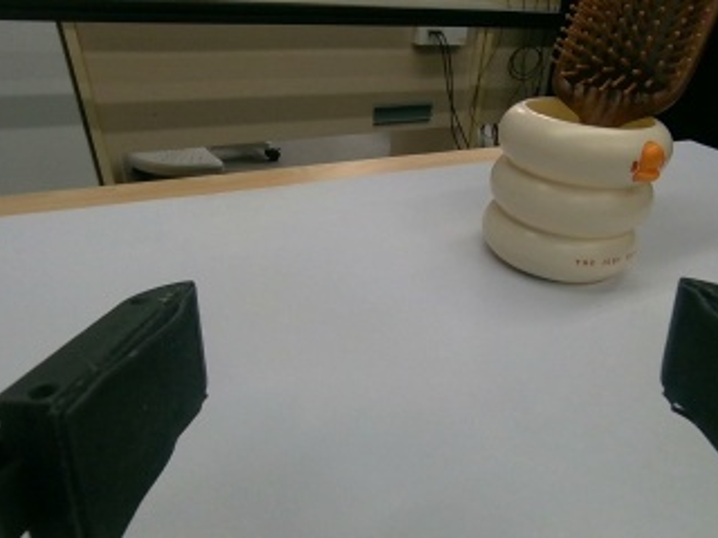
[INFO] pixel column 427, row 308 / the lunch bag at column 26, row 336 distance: Can't see any lunch bag
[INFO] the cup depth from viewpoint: 27.8 cm
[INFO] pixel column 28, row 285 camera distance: 28.5 cm
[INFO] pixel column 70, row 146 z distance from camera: 123.3 cm
